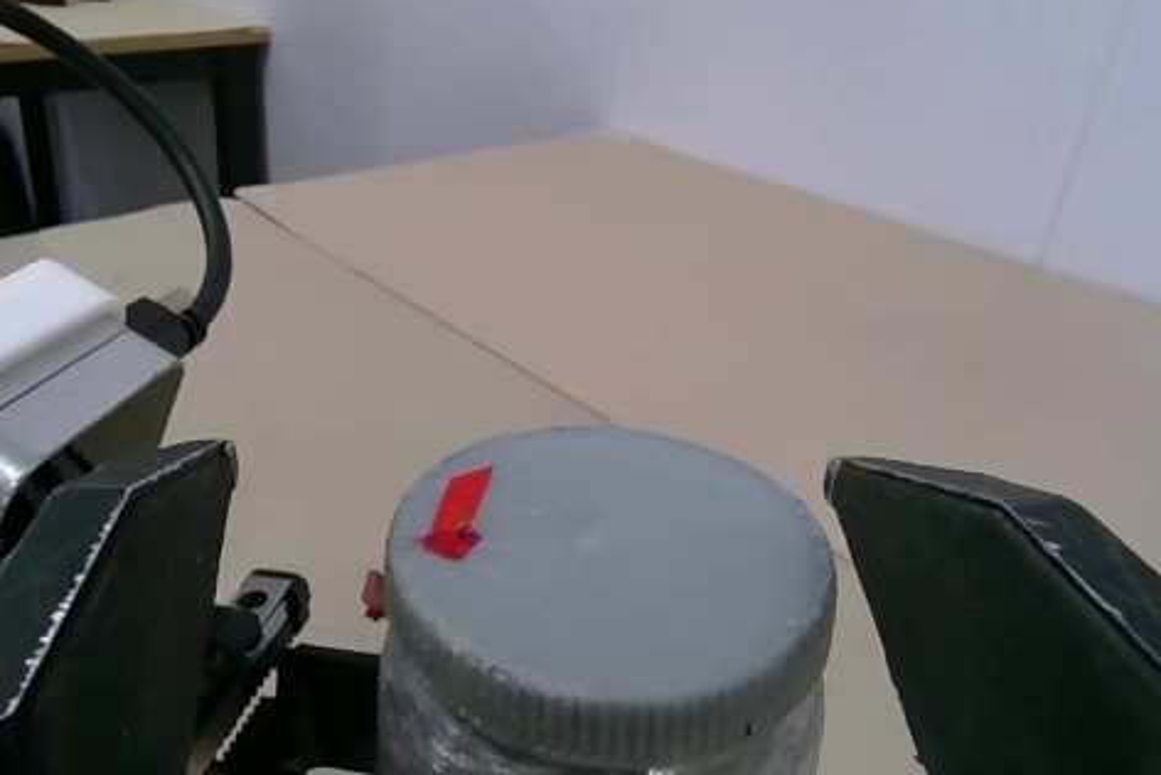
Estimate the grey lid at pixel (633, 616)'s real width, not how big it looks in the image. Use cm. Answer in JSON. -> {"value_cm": 4.3}
